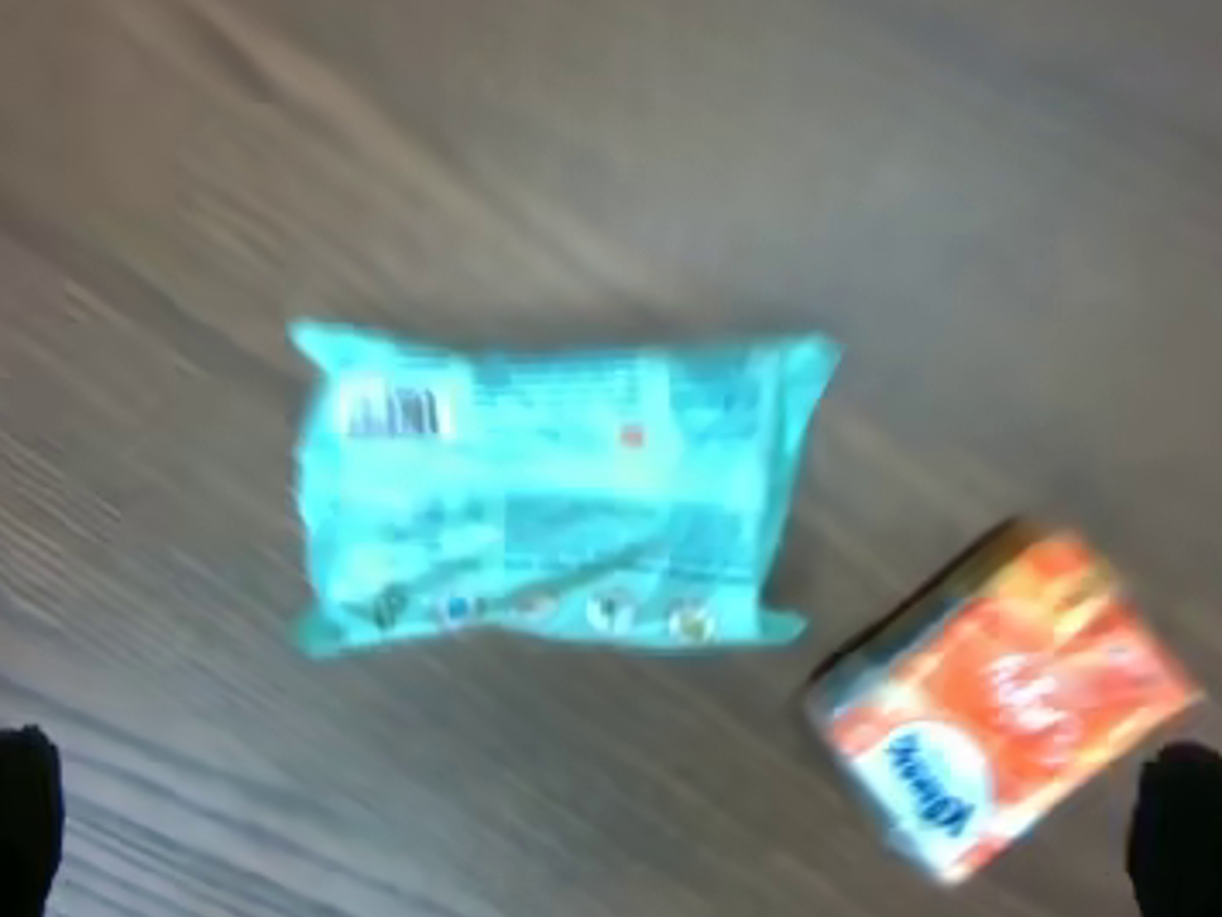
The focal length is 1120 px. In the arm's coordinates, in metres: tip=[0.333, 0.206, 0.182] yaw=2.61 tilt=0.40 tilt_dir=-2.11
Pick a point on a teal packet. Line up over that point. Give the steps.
Teal packet: at (540, 496)
Spot straight below the gripper: (606, 516)
Error right in the image ≈ -0.015 m
Error up in the image ≈ 0.004 m
Image right, in the arm's axes = (cos(yaw), sin(yaw)) = (cos(2.61), sin(2.61)) = (-0.862, 0.507)
Image up, in the arm's axes = (-sin(yaw), cos(yaw)) = (-0.507, -0.862)
Move = error right × image right + error up × image up = -0.015 × (-0.862, 0.507) + 0.004 × (-0.507, -0.862) = (0.011, -0.011) m
New position = tip + move = (0.333, 0.206) + (0.011, -0.011) = (0.344, 0.195) m
Length of the move = √(0.011² + (-0.011)²) = 0.016 m
Already lined up (within 0.02 m)? 0.016 < 0.02, so yes
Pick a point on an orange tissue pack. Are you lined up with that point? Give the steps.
Orange tissue pack: at (1007, 685)
Spot straight below the gripper: (606, 516)
Error right in the image ≈ 0.096 m
Error up in the image ≈ -0.039 m
Image right, in the arm's axes = (cos(yaw), sin(yaw)) = (cos(2.61), sin(2.61)) = (-0.862, 0.507)
Image up, in the arm's axes = (-sin(yaw), cos(yaw)) = (-0.507, -0.862)
Move = error right × image right + error up × image up = 0.096 × (-0.862, 0.507) + (-0.039) × (-0.507, -0.862) = (-0.063, 0.082) m
New position = tip + move = (0.333, 0.206) + (-0.063, 0.082) = (0.270, 0.288) m
Length of the move = √((-0.063)² + 0.082²) = 0.103 m
Lined up (within 0.02 m)? 0.103 ≥ 0.02, so no
